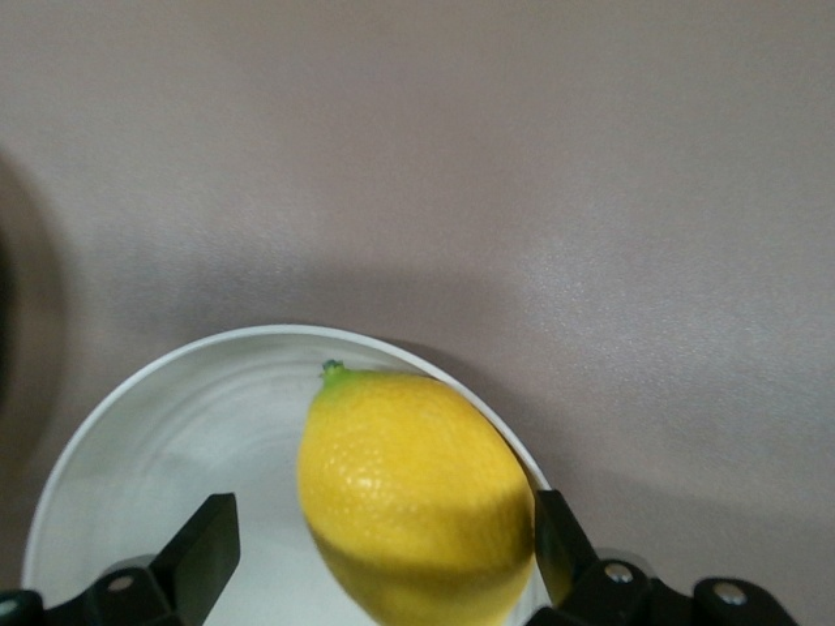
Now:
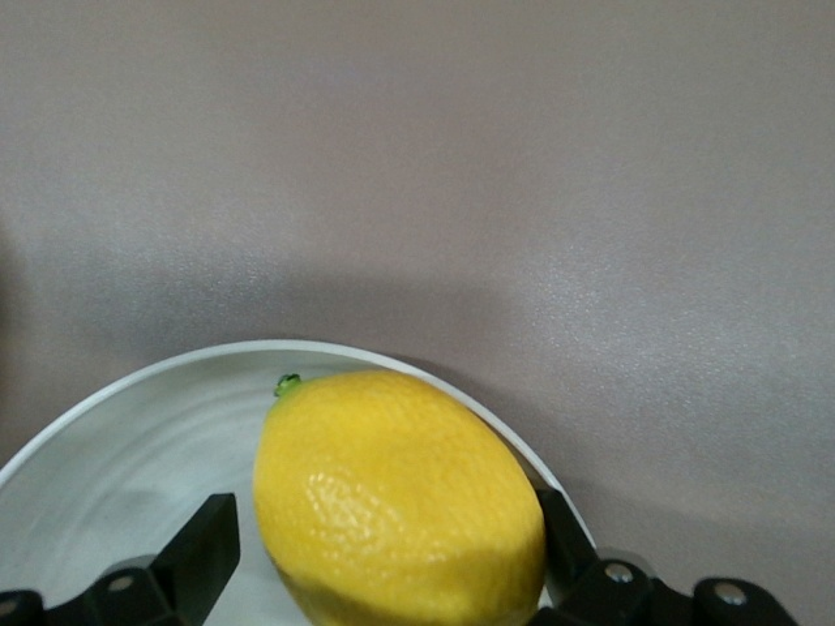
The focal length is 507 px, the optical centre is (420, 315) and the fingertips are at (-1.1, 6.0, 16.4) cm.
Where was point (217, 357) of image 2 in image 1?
[246, 337]
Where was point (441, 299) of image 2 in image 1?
[444, 288]
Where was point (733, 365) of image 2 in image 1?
[703, 349]
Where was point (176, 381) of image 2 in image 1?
[217, 357]
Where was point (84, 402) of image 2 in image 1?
[134, 376]
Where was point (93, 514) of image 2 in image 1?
[147, 471]
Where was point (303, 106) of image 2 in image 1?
[322, 115]
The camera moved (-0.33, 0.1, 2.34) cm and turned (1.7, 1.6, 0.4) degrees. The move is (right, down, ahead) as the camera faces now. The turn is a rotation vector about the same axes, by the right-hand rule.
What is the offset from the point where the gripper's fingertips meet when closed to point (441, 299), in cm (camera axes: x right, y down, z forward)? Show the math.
Same point in image 1: (444, 288)
Lens distortion: small
With the camera's turn undone = (444, 288) rotated by (-1.7, -1.6, -0.4) degrees = (430, 303)
Parallax in x = 430 - 441 = -11 px
Pixels from centre = 430 - 420 = 10 px
Depth = (focal length * move right - pixels from centre * move ahead) / parallax = (507 * (-0.33) - 10 * 2.34) / (-11) = (-167.31 - 23.4) / (-11) = -190.71 / (-11) = 17.3 cm
Right of the camera = (x - centre x) * depth / focal length = (441 - 420) * 17.3 / 507 = 0.7 cm
Down from the camera = (y - centre y) * depth / focal length = (299 - 315) * 17.3 / 507 = -0.5 cm
Offset = (right, down, depth) - fingertips = (0.7, -0.5, 17.3) - (-1.1, 6.0, 16.4) = (1.8, -6.5, 0.9) cm
Would closing now pinch that exact spot? no
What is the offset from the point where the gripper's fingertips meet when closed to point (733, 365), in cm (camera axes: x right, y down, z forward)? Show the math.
Same point in image 1: (703, 349)
Lens distortion: small
With the camera's turn undone = (703, 349) rotated by (-1.7, -1.6, -0.4) degrees = (686, 362)
Parallax in x = 686 - 733 = -47 px
Pixels from centre = 686 - 420 = 266 px
Depth = (focal length * move right - pixels from centre * move ahead) / parallax = (507 * (-0.33) - 266 * 2.34) / (-47) = (-167.31 - 622.44) / (-47) = -789.75 / (-47) = 16.8 cm
Right of the camera = (x - centre x) * depth / focal length = (733 - 420) * 16.8 / 507 = 10.4 cm
Down from the camera = (y - centre y) * depth / focal length = (365 - 315) * 16.8 / 507 = 1.7 cm
Offset = (right, down, depth) - fingertips = (10.4, 1.7, 16.8) - (-1.1, 6.0, 16.4) = (11.5, -4.3, 0.4) cm
Would closing now pinch that exact spot? no
